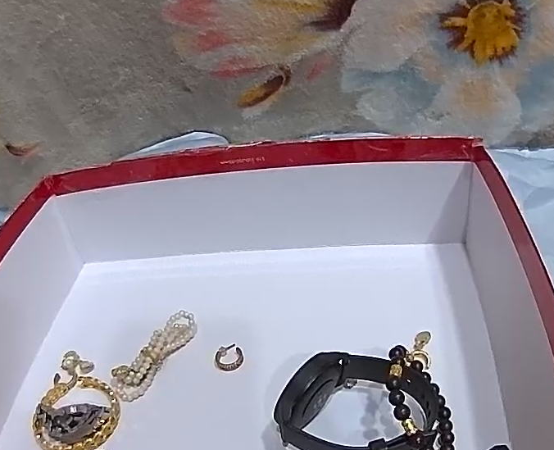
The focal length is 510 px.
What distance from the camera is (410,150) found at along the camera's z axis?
0.332 m

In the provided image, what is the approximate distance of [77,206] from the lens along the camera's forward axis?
0.385 meters

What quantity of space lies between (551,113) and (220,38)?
0.308 m

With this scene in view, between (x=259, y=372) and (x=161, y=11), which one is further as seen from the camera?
(x=161, y=11)

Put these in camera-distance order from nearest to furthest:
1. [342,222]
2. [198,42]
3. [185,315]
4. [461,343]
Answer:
1. [461,343]
2. [185,315]
3. [342,222]
4. [198,42]

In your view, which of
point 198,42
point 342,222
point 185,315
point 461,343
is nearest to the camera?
point 461,343

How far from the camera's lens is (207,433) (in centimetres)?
26.6

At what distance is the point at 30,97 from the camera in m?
0.446

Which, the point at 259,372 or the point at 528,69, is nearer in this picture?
the point at 259,372

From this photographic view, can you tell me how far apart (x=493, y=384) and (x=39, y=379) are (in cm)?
29.8

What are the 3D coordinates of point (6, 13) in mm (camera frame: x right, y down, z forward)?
(-242, -203, 387)

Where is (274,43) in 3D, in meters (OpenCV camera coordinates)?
(-0.003, -0.153, 0.409)

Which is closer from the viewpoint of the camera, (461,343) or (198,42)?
(461,343)

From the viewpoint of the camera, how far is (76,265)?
408 mm

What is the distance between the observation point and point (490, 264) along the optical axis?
297 millimetres

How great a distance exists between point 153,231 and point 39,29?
0.220 metres

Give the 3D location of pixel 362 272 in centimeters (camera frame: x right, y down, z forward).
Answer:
(6.1, 3.3, 35.8)

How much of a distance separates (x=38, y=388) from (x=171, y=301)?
11.6 centimetres

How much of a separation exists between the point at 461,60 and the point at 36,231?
0.367 meters

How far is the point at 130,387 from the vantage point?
300 millimetres

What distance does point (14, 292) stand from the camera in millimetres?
323

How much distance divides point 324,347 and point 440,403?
88 mm

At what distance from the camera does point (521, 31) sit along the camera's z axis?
0.371 m
